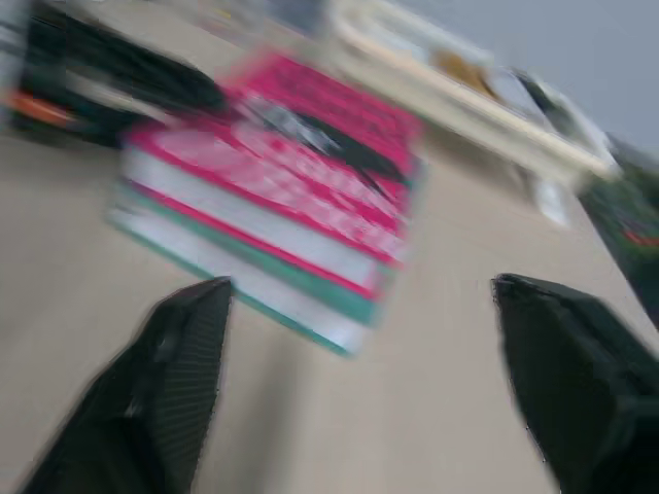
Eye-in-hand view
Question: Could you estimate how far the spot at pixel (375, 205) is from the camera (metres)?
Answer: approximately 0.258 m

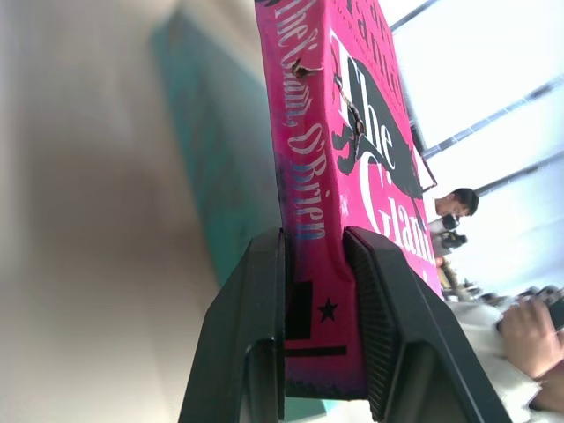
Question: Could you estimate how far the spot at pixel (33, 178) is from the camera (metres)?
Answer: approximately 0.118 m

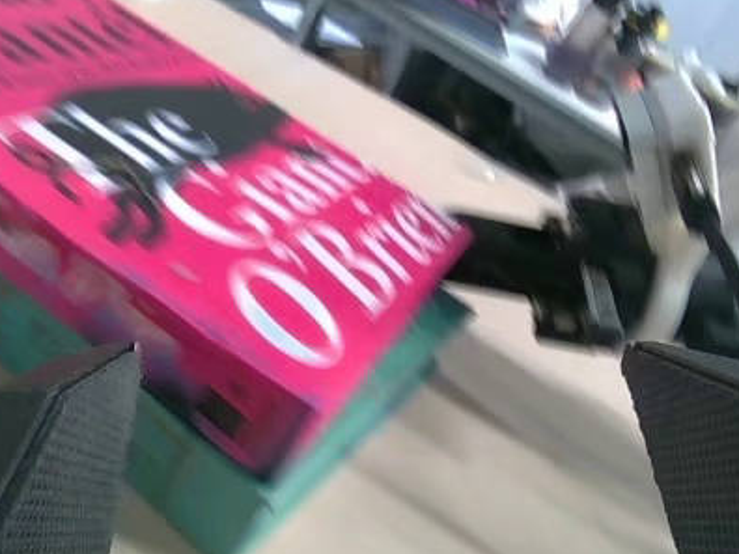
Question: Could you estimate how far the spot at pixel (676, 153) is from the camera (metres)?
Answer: approximately 0.273 m

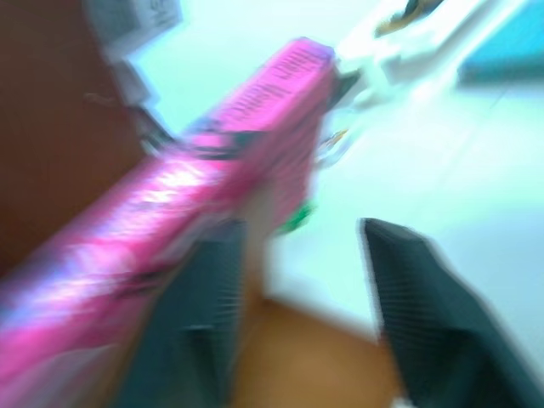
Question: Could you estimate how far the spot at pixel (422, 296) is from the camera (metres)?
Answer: approximately 0.069 m

